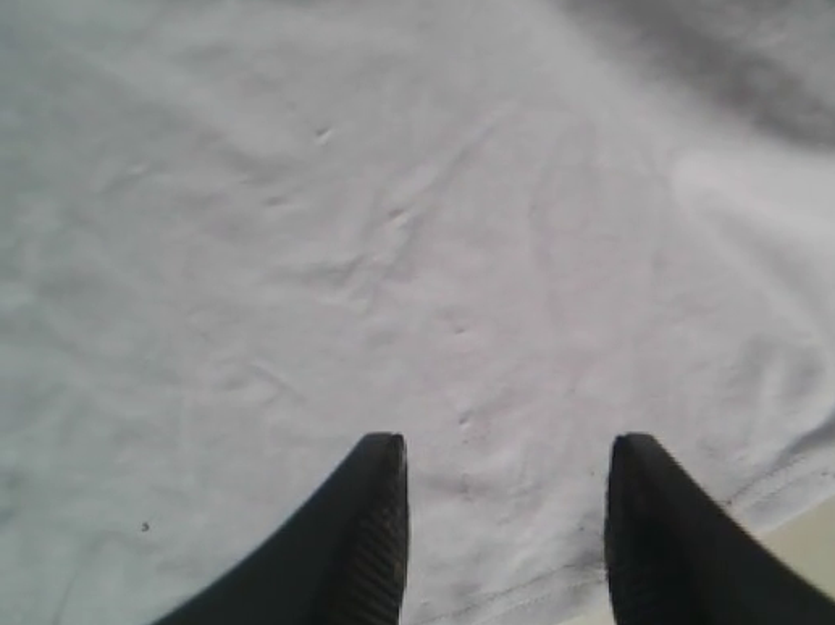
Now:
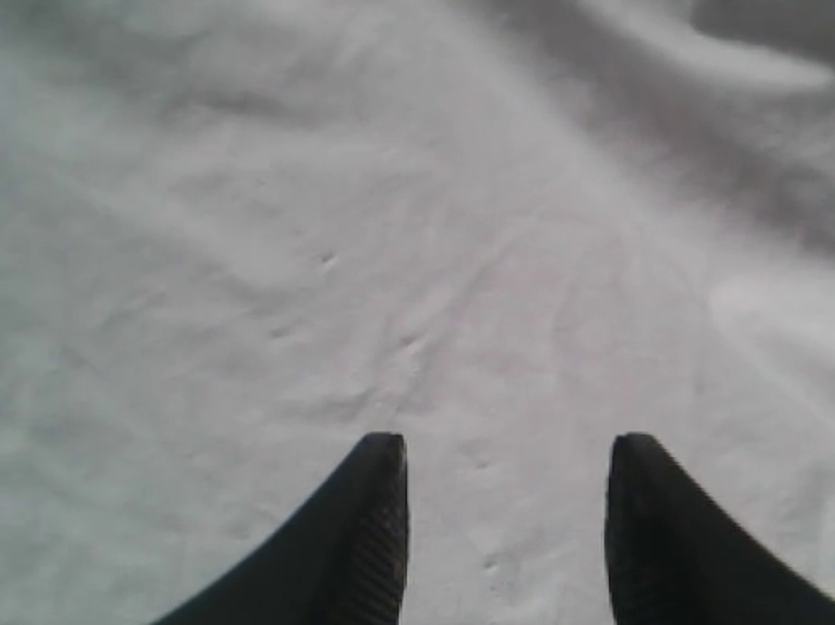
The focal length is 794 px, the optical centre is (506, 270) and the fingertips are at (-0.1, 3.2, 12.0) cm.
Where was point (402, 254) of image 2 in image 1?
[392, 132]
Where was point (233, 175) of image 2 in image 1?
[233, 48]
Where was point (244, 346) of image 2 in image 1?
[242, 212]
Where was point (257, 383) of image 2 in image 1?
[253, 248]
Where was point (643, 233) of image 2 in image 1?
[614, 116]
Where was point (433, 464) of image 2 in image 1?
[415, 327]
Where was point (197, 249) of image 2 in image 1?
[198, 118]
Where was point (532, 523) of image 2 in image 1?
[503, 383]
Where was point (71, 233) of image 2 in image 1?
[76, 99]
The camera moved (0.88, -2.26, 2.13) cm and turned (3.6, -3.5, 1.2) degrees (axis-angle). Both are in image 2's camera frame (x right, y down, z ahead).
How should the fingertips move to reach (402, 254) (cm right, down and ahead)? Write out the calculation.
Match in image 1: (392, 132)
Lens distortion: small
Corrected for the turn = (392, 132) rotated by (-3.6, 3.5, -1.2) degrees = (440, 186)
Shift in y = 186 − 254 = -68 px
Pixels from centre = 186 − 270 = -84 px
Depth = (focal length × move down − pixels from centre × move ahead) ÷ shift = (794 × (-2.26) − (-84) × 2.13) ÷ (-68) = (-1794.44 − (-178.92)) ÷ (-68) = -1615.52 ÷ (-68) = 23.8 cm
Right of the camera = (x − centre x) × depth ÷ focal length = (402 − 506) × 23.8 ÷ 794 = -3.1 cm
Down from the camera = (y − centre y) × depth ÷ focal length = (254 − 270) × 23.8 ÷ 794 = -0.5 cm
From the fingertips = (right, down, depth) − fingertips = (-3.1, -0.5, 23.8) − (-0.1, 3.2, 12.0) = (-3.0, -3.7, 11.8) cm
Between the fingers? no
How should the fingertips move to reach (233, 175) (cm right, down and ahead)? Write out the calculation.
Match in image 1: (233, 48)
Lens distortion: small
Corrected for the turn = (233, 48) rotated by (-3.6, 3.5, -1.2) degrees = (286, 110)
Shift in y = 110 − 175 = -65 px
Pixels from centre = 110 − 270 = -160 px
Depth = (focal length × move down − pixels from centre × move ahead) ÷ shift = (794 × (-2.26) − (-160) × 2.13) ÷ (-65) = (-1794.44 − (-340.8)) ÷ (-65) = -1453.64 ÷ (-65) = 22.4 cm
Right of the camera = (x − centre x) × depth ÷ focal length = (233 − 506) × 22.4 ÷ 794 = -7.7 cm
Down from the camera = (y − centre y) × depth ÷ focal length = (175 − 270) × 22.4 ÷ 794 = -2.7 cm
From the fingertips = (right, down, depth) − fingertips = (-7.7, -2.7, 22.4) − (-0.1, 3.2, 12.0) = (-7.6, -5.9, 10.4) cm
Between the fingers? no
